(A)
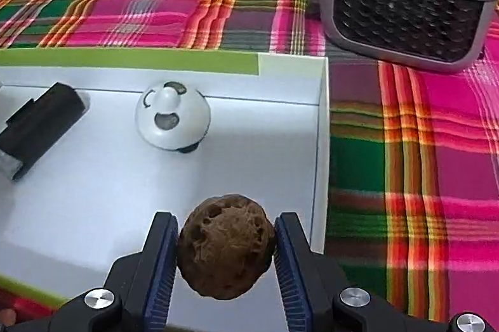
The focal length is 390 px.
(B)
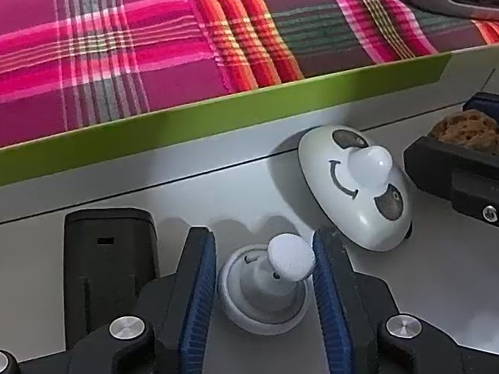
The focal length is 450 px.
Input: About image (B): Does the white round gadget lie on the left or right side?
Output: Right.
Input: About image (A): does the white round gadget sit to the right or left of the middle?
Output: Left.
